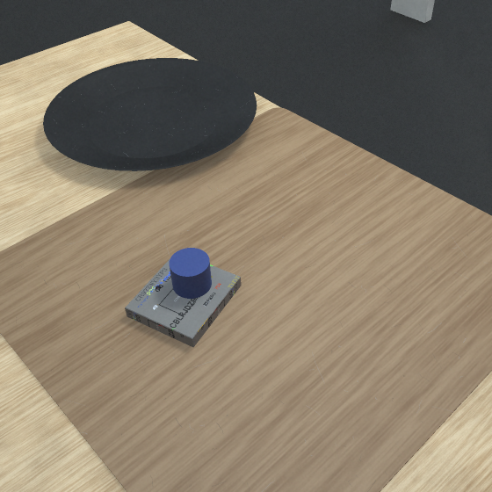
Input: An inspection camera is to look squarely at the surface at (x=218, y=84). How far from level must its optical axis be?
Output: roughly 70 degrees
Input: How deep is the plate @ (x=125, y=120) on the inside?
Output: roughly 15 millimeters
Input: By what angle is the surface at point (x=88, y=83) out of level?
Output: roughly 22 degrees
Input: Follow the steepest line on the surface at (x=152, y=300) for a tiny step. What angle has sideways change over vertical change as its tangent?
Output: roughly 90 degrees
